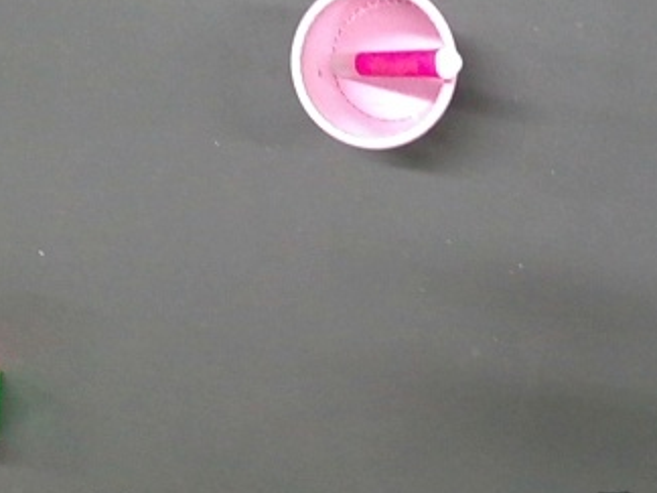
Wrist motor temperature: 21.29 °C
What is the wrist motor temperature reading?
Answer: 21.29 °C
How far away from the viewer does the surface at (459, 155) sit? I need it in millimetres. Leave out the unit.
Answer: 522
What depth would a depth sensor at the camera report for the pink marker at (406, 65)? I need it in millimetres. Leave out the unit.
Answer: 433
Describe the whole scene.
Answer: A round cup with a pink inside and a pale rim sits near the top of the view on a plain dark grey surface, with a pink and white pen-like object in it. A bit of something green shows at the left edge, and the rest of the surface is mostly bare apart from a few tiny specks.
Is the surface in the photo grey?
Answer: Yes, the surface is grey.
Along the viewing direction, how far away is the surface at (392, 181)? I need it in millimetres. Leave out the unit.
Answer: 536
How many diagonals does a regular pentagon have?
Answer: A regular pentagon has five diagonals.
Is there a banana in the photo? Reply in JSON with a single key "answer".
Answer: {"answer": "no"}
